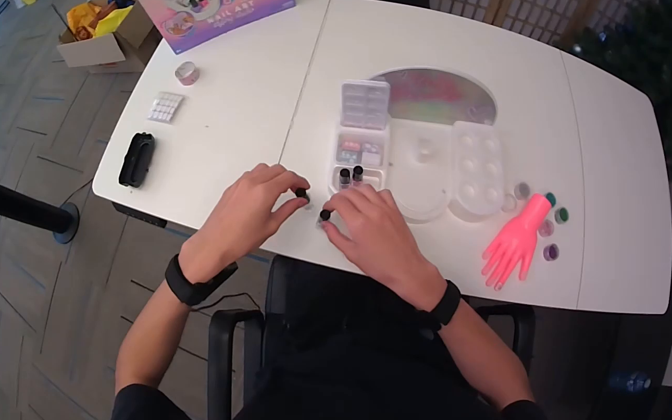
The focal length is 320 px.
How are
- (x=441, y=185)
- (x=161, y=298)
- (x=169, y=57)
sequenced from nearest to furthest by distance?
(x=161, y=298) → (x=441, y=185) → (x=169, y=57)

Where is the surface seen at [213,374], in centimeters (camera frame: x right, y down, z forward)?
(-20.0, 29.4, 48.0)

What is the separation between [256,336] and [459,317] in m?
0.481

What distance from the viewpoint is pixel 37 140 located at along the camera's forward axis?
1.535 metres

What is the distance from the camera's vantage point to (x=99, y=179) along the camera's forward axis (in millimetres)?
547

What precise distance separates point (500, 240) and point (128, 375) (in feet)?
1.916

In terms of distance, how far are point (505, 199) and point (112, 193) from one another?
2.452 feet

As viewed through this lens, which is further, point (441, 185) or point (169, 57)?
point (169, 57)

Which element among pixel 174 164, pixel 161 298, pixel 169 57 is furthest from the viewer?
pixel 169 57

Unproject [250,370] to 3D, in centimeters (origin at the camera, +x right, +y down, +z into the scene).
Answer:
(-18.3, 37.9, 65.9)

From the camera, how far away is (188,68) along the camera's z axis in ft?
1.894

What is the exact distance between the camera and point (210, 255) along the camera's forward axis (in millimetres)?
337

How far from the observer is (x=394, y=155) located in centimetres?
50.1

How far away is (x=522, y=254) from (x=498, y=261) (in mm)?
49

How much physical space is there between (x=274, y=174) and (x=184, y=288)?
6.76 inches

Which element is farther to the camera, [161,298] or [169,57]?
[169,57]

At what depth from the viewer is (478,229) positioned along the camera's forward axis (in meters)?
0.493

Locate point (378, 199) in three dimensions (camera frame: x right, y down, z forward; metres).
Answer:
(0.055, -0.012, 0.407)

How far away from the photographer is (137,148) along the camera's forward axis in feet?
1.783

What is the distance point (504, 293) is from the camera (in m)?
0.465

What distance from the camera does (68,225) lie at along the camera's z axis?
4.337 feet

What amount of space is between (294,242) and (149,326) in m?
0.263

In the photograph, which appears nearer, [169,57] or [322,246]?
[322,246]
